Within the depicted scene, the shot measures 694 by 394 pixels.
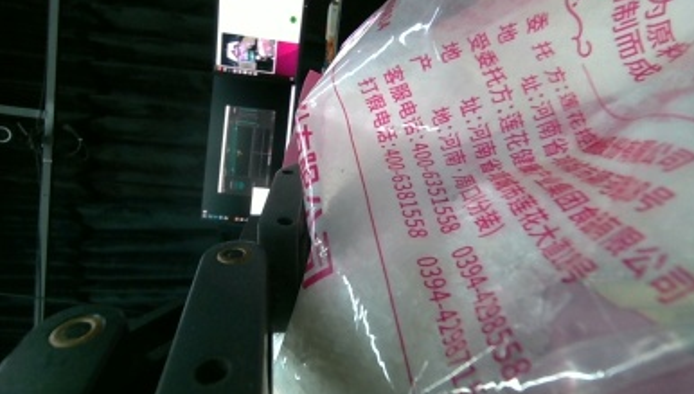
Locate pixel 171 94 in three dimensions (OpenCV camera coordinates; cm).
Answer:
(-89.1, -52.1, 195.6)

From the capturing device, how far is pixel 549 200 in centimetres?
8.4

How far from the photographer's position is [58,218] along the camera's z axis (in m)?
1.979

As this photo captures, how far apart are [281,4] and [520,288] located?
191.9 cm

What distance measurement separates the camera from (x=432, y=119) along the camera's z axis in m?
0.103

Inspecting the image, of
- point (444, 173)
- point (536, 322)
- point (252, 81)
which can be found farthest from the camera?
point (252, 81)

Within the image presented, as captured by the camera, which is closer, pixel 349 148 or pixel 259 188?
pixel 349 148

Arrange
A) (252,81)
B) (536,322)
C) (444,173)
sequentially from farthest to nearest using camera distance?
(252,81)
(444,173)
(536,322)

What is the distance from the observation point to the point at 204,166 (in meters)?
2.014

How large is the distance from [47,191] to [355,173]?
7.897 ft

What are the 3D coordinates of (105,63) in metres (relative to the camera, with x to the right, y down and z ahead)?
(-1.206, -0.664, 1.904)

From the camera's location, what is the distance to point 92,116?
192.9cm

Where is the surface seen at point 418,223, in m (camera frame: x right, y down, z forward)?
(0.016, 0.006, 0.090)

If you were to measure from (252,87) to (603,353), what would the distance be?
186.5 cm

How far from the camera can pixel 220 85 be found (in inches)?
69.96

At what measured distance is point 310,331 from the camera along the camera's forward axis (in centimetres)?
8.7

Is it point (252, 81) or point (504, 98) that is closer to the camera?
point (504, 98)

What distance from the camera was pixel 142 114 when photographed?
1.951 metres

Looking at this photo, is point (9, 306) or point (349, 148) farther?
point (9, 306)

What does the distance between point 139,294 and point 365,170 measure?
2320mm

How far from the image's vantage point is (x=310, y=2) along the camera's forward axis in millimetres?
1782

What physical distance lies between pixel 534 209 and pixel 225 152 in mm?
1833

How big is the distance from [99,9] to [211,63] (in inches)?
23.18
